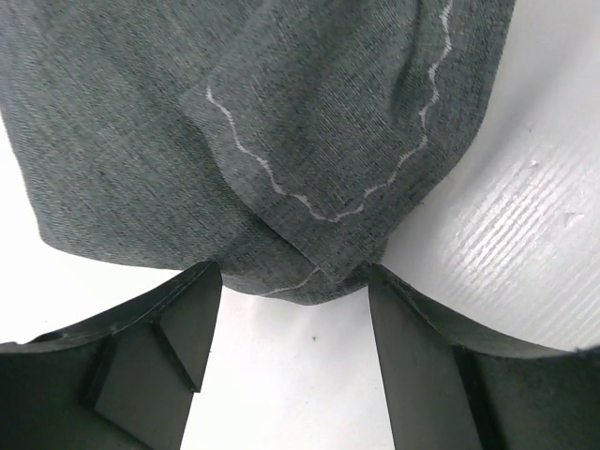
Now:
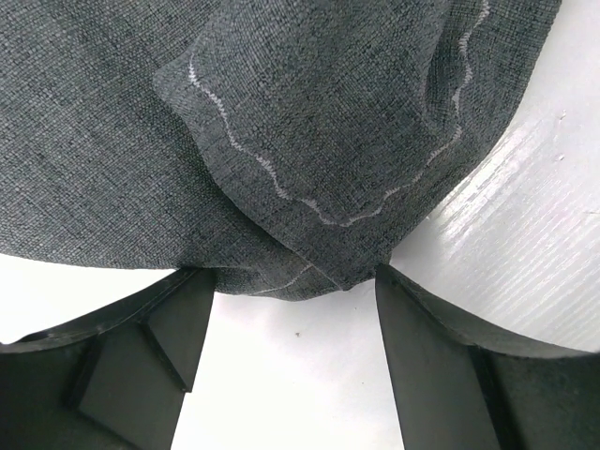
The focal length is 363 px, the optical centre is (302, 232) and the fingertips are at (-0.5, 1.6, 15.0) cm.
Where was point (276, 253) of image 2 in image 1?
[285, 253]
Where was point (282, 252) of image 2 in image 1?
[291, 253]
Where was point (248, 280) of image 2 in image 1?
[263, 278]
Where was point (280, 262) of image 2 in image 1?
[290, 261]
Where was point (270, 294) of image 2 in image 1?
[285, 295]
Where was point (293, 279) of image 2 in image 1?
[304, 281]
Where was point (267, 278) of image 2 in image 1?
[279, 276]
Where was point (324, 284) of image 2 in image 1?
[332, 288]
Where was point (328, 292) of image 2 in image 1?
[337, 296]
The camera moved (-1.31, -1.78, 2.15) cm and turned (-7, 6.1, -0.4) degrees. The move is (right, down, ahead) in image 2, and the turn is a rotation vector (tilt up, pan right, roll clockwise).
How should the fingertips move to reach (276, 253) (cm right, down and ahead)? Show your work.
Same point in image 1: (285, 253)
Lens distortion: small
Corrected for the turn = (285, 253) rotated by (7, -6.1, 0.4) degrees = (246, 208)
Shift in y = 208 − 253 = -45 px
Pixels from centre = 208 − 232 = -24 px
Depth = (focal length × move down − pixels from centre × move ahead) ÷ shift = (363 × (-1.78) − (-24) × 2.15) ÷ (-45) = (-646.14 − (-51.6)) ÷ (-45) = -594.54 ÷ (-45) = 13.2 cm
Right of the camera = (x − centre x) × depth ÷ focal length = (276 − 302) × 13.2 ÷ 363 = -0.9 cm
Down from the camera = (y − centre y) × depth ÷ focal length = (253 − 232) × 13.2 ÷ 363 = 0.8 cm
From the fingertips = (right, down, depth) − fingertips = (-0.9, 0.8, 13.2) − (-0.5, 1.6, 15.0) = (-0.4, -0.8, -1.8) cm
Would the fingertips close on that exact spot? no
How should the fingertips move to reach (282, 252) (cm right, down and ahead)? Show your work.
Same point in image 1: (291, 253)
Lens distortion: small
Corrected for the turn = (291, 253) rotated by (7, -6.1, 0.4) degrees = (252, 208)
Shift in y = 208 − 252 = -44 px
Pixels from centre = 208 − 232 = -24 px
Depth = (focal length × move down − pixels from centre × move ahead) ÷ shift = (363 × (-1.78) − (-24) × 2.15) ÷ (-44) = (-646.14 − (-51.6)) ÷ (-44) = -594.54 ÷ (-44) = 13.5 cm
Right of the camera = (x − centre x) × depth ÷ focal length = (282 − 302) × 13.5 ÷ 363 = -0.7 cm
Down from the camera = (y − centre y) × depth ÷ focal length = (252 − 232) × 13.5 ÷ 363 = 0.7 cm
From the fingertips = (right, down, depth) − fingertips = (-0.7, 0.7, 13.5) − (-0.5, 1.6, 15.0) = (-0.2, -0.9, -1.5) cm
Would the fingertips close on that exact spot? maybe
